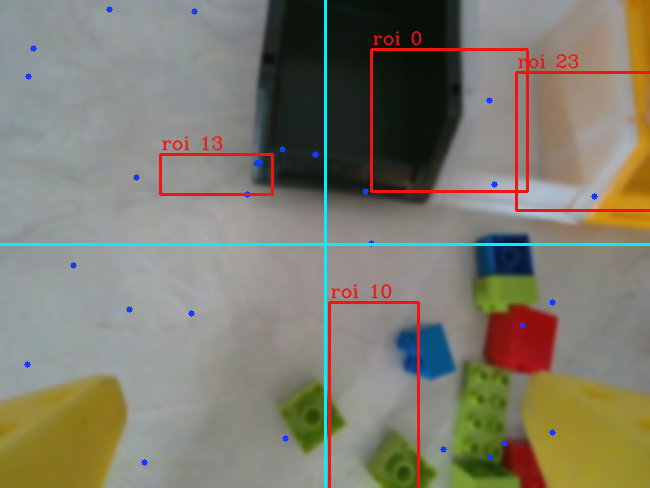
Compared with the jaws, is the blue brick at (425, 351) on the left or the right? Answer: Right.
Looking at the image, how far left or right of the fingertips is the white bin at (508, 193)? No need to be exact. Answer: 13 cm to the right.
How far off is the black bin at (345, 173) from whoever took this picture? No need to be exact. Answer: 26 cm.
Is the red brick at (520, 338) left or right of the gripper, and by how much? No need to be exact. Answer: 13 cm to the right.
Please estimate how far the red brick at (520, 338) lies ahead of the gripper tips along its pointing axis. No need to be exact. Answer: 14 cm.
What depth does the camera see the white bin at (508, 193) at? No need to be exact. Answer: 27 cm.
